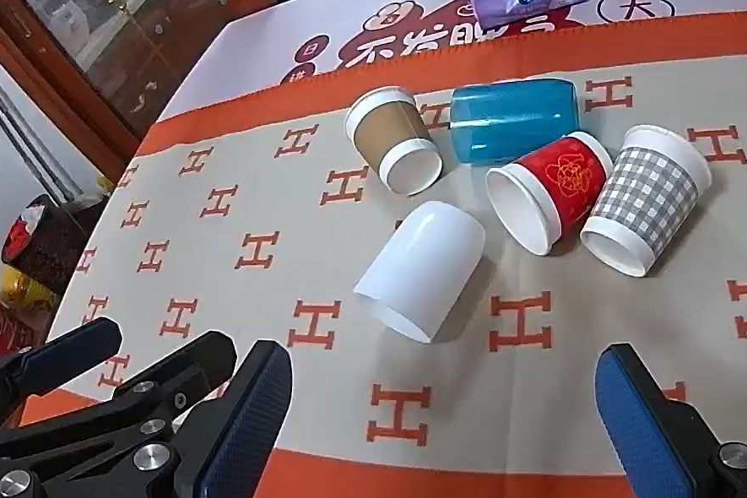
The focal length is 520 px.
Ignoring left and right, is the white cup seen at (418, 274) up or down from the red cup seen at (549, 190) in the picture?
Down
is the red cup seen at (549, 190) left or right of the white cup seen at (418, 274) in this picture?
Right
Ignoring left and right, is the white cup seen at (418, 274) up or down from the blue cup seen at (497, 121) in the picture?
Down
